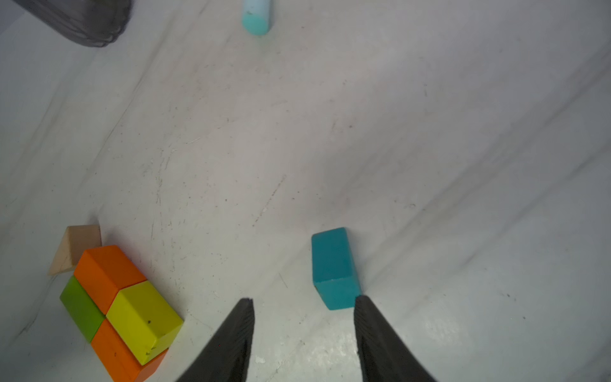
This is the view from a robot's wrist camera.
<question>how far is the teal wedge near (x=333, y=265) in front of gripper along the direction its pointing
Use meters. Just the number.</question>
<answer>0.055</answer>
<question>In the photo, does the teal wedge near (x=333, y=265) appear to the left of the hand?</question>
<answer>No</answer>
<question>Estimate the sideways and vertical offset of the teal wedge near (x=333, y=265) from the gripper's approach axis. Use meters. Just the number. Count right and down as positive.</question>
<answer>[0.022, 0.031]</answer>
